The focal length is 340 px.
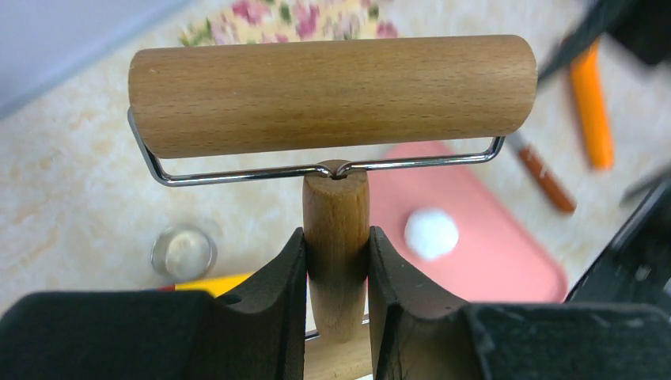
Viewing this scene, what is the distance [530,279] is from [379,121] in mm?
477

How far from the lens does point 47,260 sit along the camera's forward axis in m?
0.42

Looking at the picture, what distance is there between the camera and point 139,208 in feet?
1.48

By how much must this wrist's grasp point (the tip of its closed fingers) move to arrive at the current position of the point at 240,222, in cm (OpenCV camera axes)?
(-13.4, 2.4, 30.9)

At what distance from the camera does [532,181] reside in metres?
0.51

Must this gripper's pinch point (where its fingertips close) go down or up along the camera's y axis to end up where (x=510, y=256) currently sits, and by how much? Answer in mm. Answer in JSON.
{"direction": "down", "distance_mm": 73}

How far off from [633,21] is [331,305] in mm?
261

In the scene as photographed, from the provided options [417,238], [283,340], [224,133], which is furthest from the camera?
[417,238]

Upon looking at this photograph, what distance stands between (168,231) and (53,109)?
9.66 inches

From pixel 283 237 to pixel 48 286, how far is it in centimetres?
29.2

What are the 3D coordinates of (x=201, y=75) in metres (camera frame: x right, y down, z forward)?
(-0.035, -0.029, 0.085)

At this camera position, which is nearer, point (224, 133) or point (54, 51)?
point (224, 133)

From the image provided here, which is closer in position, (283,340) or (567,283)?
(283,340)

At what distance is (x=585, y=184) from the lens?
20.43 inches

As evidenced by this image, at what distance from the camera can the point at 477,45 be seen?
0.310 ft

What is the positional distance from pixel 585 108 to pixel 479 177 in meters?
0.21

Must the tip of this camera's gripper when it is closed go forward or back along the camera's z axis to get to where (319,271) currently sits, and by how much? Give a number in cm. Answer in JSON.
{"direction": "back", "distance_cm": 2.4}

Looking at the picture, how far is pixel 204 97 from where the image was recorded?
0.277 feet

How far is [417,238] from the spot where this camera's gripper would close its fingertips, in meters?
0.31

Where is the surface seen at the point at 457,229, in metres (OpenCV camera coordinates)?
(0.164, 0.055, 0.480)

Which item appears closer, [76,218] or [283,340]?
[283,340]

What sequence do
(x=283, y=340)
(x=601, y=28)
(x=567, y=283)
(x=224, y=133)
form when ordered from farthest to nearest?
(x=567, y=283) > (x=601, y=28) > (x=224, y=133) > (x=283, y=340)

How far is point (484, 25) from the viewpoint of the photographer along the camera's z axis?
579mm

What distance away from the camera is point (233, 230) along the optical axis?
0.46 meters

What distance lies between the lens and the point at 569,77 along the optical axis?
22.27 inches

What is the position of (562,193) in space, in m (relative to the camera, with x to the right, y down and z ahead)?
(0.320, 0.005, 0.491)

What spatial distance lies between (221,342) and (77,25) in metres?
0.61
